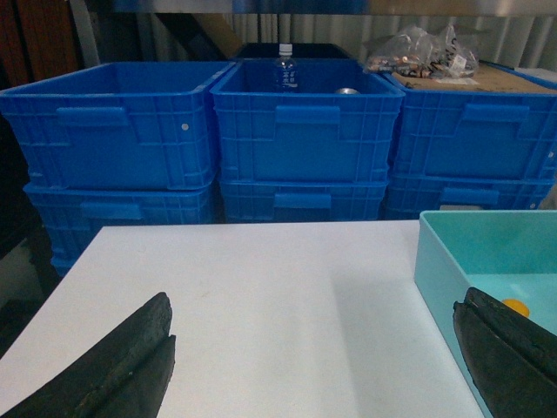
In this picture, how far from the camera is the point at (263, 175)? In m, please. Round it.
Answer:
0.62 m
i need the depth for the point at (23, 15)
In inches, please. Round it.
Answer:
30 in
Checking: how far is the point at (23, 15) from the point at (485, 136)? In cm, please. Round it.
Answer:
99 cm
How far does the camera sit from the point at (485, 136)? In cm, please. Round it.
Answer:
62 cm
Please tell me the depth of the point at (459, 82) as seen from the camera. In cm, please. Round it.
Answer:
74 cm
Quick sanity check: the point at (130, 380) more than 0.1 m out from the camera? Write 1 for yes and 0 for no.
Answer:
0
